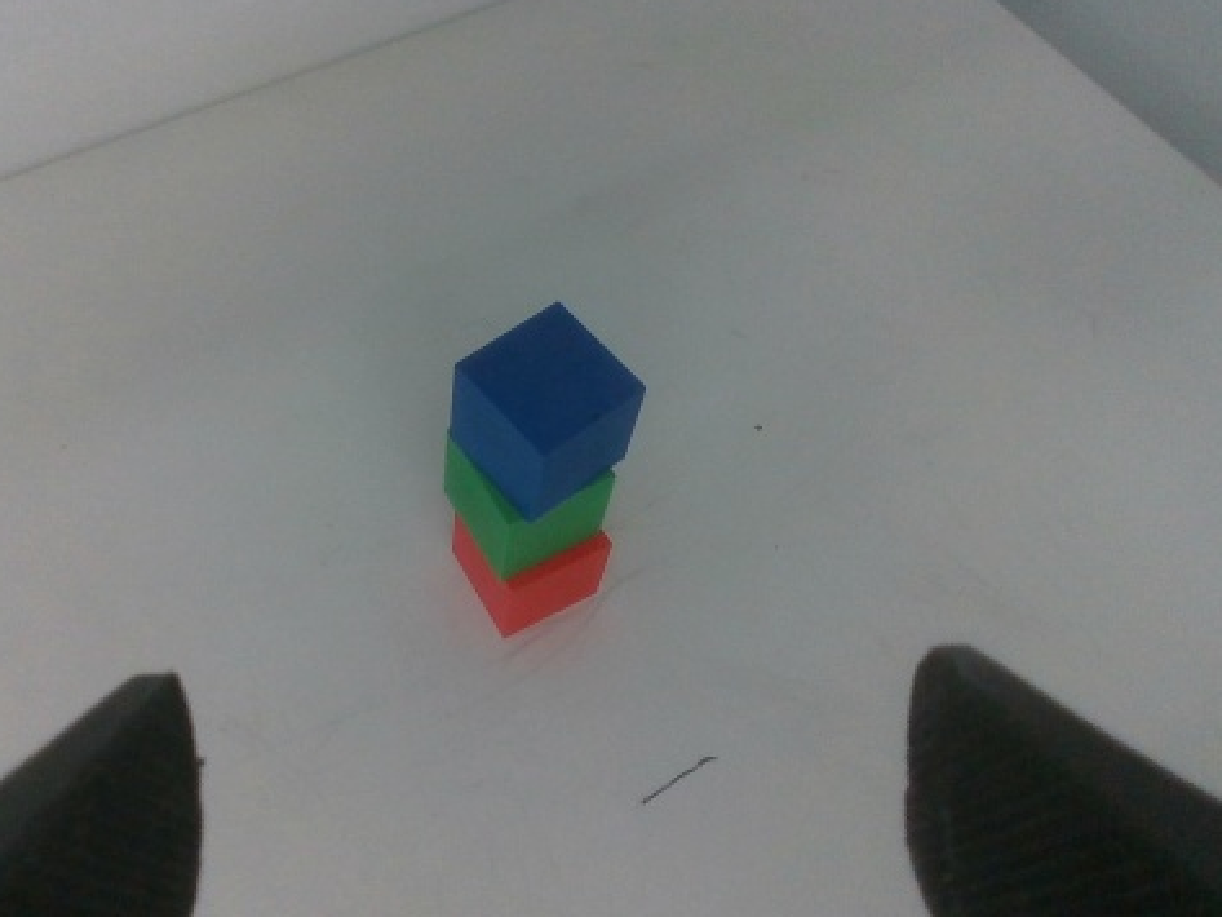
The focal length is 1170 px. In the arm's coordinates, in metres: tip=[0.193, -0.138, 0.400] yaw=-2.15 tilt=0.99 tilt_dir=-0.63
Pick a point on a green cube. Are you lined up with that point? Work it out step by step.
Green cube: at (515, 541)
Where the gripper would land, going straight down: below the picture
Offset right in the picture ≈ 0.011 m
Offset up in the picture ≈ 0.185 m
Picture right, in the arm's axes = (cos(yaw), sin(yaw)) = (cos(-2.15), sin(-2.15)) = (-0.547, -0.837)
Picture up, in the arm's axes = (-sin(yaw), cos(yaw)) = (0.837, -0.547)
Move = offset right · picture right + offset up · picture up = 0.011 · (-0.547, -0.837) + 0.185 · (0.837, -0.547) = (0.149, -0.110) m
Goal = tip + move = (0.193, -0.138) + (0.149, -0.110) = (0.342, -0.248) m
Distance to move = √(0.149² + (-0.110)²) = 0.185 m
Lined up (within 0.02 m)? 0.185 ≥ 0.02, so no
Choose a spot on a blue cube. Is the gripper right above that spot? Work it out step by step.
Blue cube: at (543, 409)
Where the gripper would land, going straight down: below the picture
Offset right in the picture ≈ 0.017 m
Offset up in the picture ≈ 0.199 m
Picture right, in the arm's axes = (cos(yaw), sin(yaw)) = (cos(-2.15), sin(-2.15)) = (-0.547, -0.837)
Picture up, in the arm's axes = (-sin(yaw), cos(yaw)) = (0.837, -0.547)
Move = offset right · picture right + offset up · picture up = 0.017 · (-0.547, -0.837) + 0.199 · (0.837, -0.547) = (0.157, -0.123) m
Goal = tip + move = (0.193, -0.138) + (0.157, -0.123) = (0.350, -0.261) m
Distance to move = √(0.157² + (-0.123)²) = 0.199 m
Lined up (within 0.02 m)? 0.199 ≥ 0.02, so no
